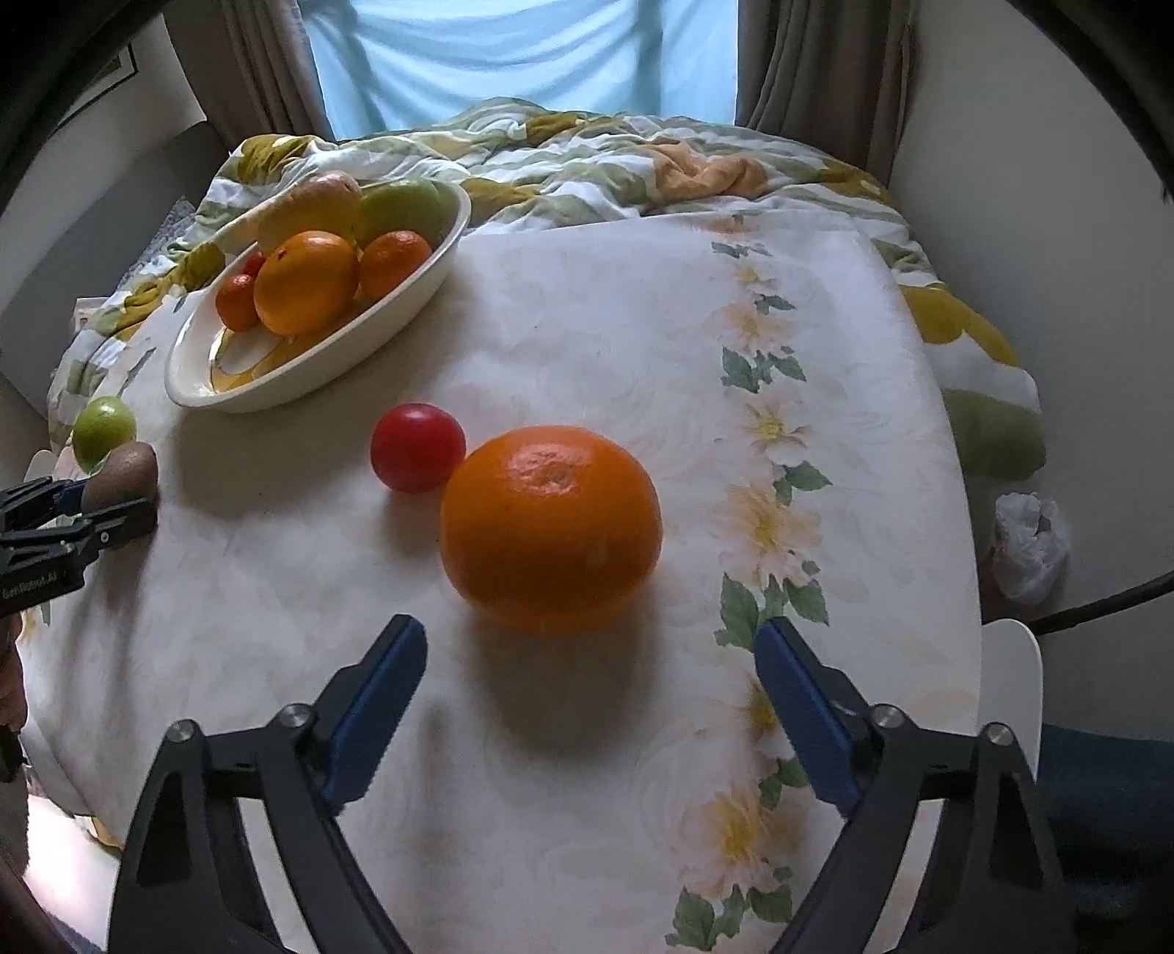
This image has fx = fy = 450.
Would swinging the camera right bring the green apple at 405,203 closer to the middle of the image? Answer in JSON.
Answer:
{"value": "no"}
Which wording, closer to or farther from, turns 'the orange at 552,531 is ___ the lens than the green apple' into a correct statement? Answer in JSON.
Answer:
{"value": "closer to"}
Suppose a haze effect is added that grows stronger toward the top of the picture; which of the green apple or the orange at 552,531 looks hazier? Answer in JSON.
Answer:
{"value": "the green apple"}
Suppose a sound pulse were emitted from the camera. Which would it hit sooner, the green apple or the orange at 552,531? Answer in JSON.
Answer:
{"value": "the orange"}
